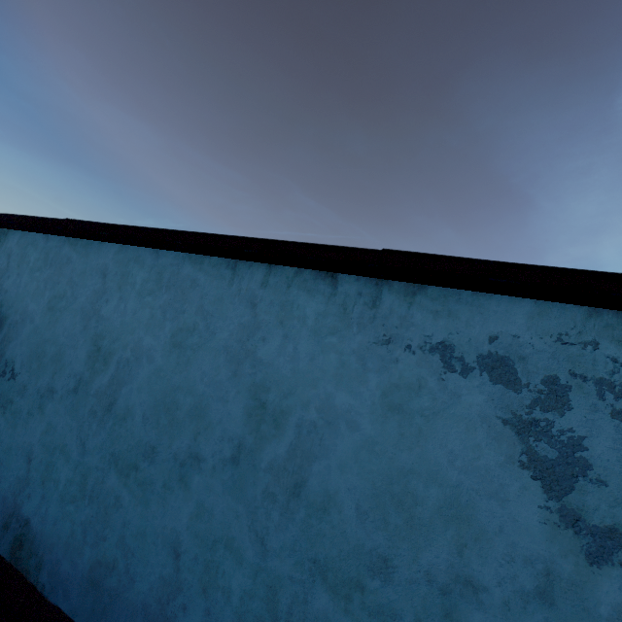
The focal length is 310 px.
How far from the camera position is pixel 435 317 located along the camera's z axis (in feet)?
8.96

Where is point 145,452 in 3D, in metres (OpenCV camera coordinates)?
(-1.80, 1.53, 3.37)

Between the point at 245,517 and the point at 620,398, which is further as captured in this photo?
the point at 245,517

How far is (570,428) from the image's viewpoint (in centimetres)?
223

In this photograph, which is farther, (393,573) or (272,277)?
(272,277)

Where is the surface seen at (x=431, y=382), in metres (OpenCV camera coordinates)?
(1.01, 0.60, 2.61)

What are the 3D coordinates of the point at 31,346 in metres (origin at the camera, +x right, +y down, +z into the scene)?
(-4.04, 0.51, 4.49)

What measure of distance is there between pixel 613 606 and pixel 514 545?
1.83 ft

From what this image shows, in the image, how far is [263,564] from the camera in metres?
2.67

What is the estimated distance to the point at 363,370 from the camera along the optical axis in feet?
9.25

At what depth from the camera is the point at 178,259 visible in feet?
13.0

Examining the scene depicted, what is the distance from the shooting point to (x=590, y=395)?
224 centimetres

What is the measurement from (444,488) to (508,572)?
604 millimetres

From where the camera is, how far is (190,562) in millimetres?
2887

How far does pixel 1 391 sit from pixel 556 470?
656cm

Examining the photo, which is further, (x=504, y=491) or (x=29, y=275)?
(x=29, y=275)

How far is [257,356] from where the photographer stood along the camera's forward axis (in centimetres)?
322

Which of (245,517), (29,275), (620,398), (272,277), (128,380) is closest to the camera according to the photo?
(620,398)

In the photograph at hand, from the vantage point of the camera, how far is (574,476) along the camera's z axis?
2.15 m

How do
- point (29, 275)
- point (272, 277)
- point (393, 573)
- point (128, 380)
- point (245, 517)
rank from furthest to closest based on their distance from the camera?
point (29, 275), point (128, 380), point (272, 277), point (245, 517), point (393, 573)

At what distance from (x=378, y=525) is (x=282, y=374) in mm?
1478

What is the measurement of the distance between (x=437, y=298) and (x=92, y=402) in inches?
163

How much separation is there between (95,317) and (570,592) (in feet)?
17.6
